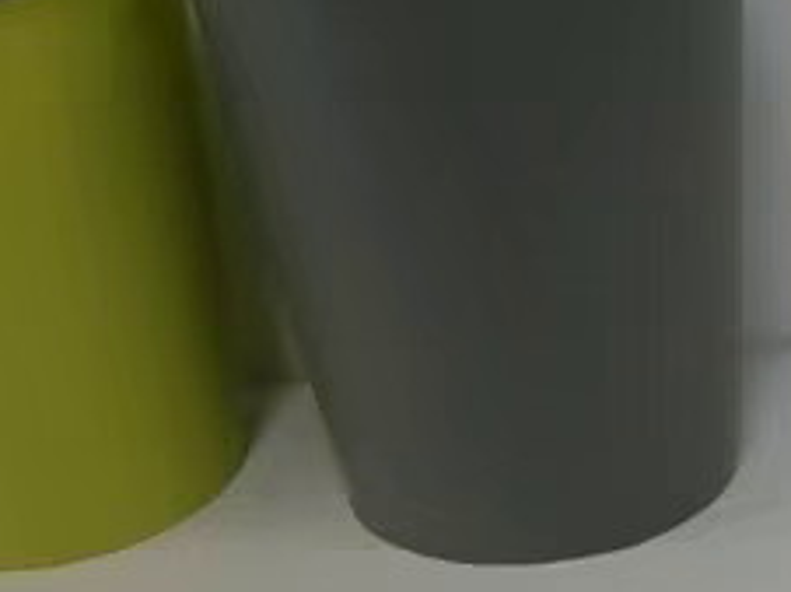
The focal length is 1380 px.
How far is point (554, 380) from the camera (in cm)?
45.8
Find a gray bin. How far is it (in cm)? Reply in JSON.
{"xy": [495, 190], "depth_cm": 42.9}
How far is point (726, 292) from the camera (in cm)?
48.3
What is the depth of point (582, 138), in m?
0.423
